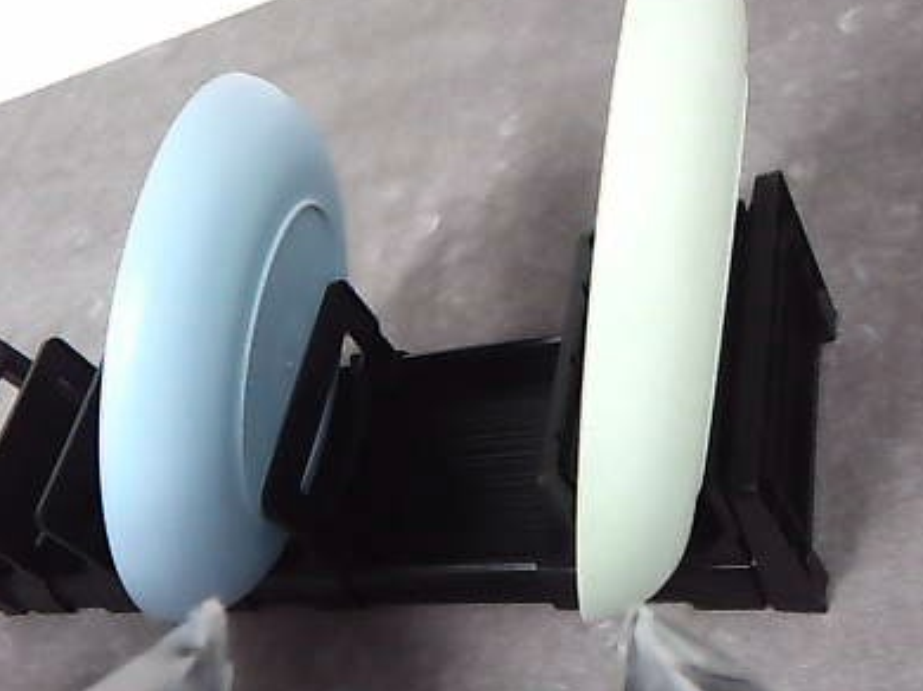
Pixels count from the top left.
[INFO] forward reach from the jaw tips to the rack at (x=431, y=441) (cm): 31
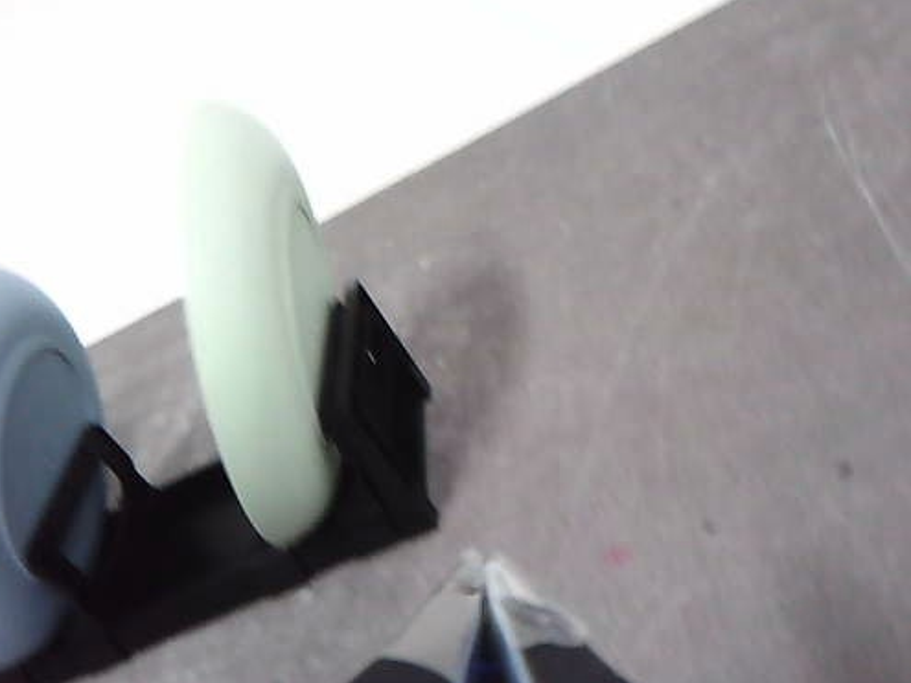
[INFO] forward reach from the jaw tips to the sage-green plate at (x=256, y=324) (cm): 19
